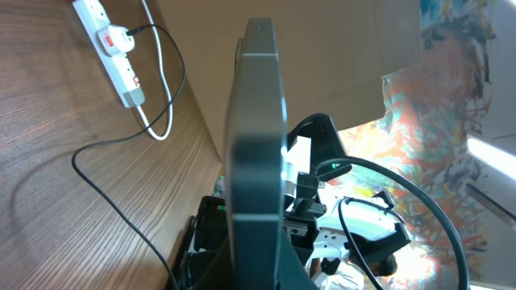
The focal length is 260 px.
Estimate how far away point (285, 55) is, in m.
0.873
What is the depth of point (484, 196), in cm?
260.3
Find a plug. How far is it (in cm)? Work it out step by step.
Pixel: (117, 41)
Edge pixels: (103, 45), (127, 34)
Apparent size = sqrt((127 - 103)^2 + (45 - 34)^2) = 26 px
Real size: about 4.7 cm
Distance from the camera = focal length * real size / apparent size = 260 * 4.7 / 26 = 47.0 cm
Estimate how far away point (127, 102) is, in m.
0.521
